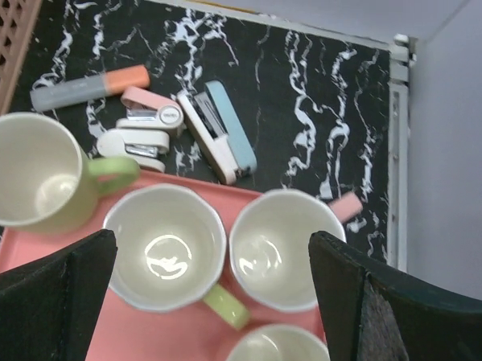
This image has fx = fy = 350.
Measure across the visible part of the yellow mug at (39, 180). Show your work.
Actual size ≈ 7.6 cm
Endpoints: (16, 228), (66, 128)
Size in pixels = √((66 − 16)² + (228 − 128)²) = 112 px
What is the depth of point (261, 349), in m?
0.252
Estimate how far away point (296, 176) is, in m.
0.375
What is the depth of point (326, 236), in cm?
13.4
